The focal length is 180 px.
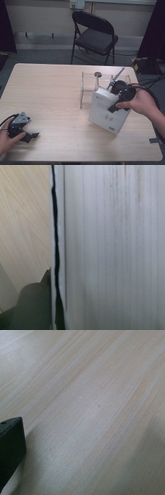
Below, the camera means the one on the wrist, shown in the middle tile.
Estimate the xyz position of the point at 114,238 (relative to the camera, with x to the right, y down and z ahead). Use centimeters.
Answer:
(1.1, -0.3, 6.1)

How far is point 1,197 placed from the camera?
300mm

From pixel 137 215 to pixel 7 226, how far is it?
0.280 m

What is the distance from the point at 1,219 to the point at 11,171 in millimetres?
80

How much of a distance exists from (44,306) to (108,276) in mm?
26

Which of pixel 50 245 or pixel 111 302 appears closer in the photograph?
pixel 111 302

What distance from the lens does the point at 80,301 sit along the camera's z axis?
6.4 cm

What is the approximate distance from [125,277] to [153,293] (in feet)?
0.036

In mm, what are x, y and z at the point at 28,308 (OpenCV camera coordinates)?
(-20, 22, 65)

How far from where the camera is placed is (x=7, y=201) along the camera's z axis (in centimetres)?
29.9

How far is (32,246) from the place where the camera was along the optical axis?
0.967ft

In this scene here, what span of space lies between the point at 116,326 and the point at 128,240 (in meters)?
0.031

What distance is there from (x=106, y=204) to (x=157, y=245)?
2.3cm

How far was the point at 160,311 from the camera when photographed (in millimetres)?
59

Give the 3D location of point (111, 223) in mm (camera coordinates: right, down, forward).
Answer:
(10, -8, 61)

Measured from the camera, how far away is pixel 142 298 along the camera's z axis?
60 millimetres

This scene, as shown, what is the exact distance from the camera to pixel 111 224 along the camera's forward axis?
0.061 m

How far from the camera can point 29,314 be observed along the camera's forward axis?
0.063 meters

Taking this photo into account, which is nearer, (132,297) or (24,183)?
(132,297)

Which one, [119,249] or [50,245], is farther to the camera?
[50,245]

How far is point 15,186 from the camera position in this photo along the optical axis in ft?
0.974
